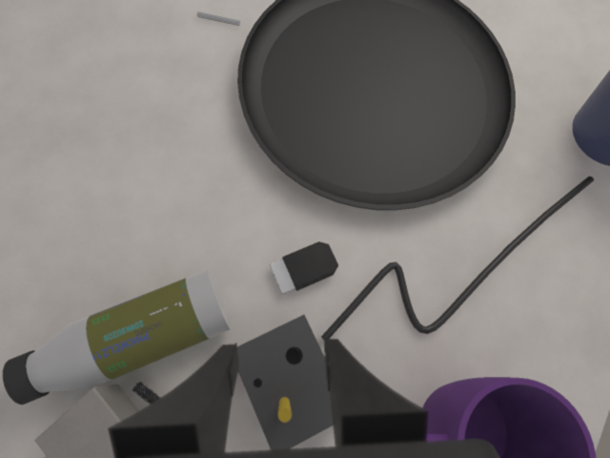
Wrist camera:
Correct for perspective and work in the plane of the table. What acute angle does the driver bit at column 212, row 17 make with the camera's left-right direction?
12 degrees.
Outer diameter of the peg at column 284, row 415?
0.6 centimeters.
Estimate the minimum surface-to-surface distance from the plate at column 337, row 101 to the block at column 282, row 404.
9.1 centimeters.
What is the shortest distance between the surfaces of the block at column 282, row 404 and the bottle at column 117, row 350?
1.4 centimeters.
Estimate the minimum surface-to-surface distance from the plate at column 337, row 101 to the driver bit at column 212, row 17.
2.2 centimeters.
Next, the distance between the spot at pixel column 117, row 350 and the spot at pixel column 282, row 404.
11.4 centimeters.
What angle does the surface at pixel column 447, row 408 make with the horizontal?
88 degrees.
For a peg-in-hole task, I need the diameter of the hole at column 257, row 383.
0.5 centimeters.
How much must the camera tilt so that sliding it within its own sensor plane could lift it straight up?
72 degrees.
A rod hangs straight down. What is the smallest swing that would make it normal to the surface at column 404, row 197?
24 degrees.
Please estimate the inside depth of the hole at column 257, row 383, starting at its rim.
0.8 centimeters.
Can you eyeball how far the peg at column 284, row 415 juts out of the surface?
6.4 centimeters.
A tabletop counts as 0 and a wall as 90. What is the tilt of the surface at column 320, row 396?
0 degrees.
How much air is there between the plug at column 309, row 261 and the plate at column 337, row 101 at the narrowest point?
3.2 centimeters.
